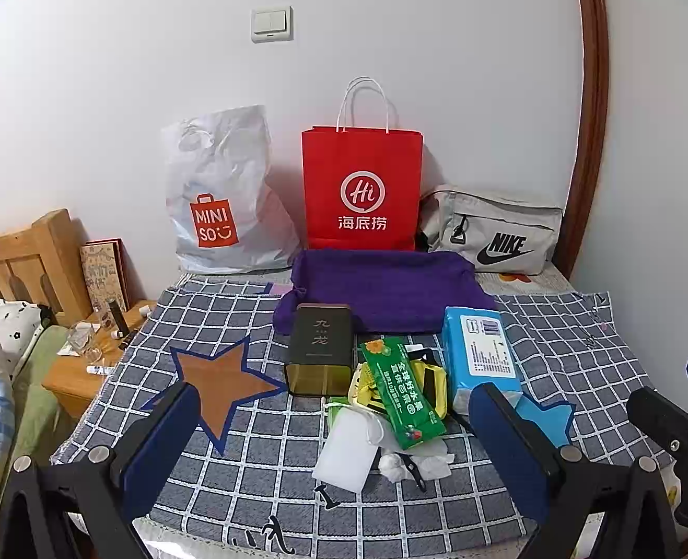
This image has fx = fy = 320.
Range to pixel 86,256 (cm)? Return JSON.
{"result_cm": 72.8}

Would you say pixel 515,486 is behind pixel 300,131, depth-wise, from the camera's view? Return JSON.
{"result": false}

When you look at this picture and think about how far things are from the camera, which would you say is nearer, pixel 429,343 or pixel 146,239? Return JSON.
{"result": "pixel 429,343"}

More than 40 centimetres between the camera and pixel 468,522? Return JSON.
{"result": false}

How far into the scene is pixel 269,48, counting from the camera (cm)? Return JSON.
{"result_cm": 54.7}

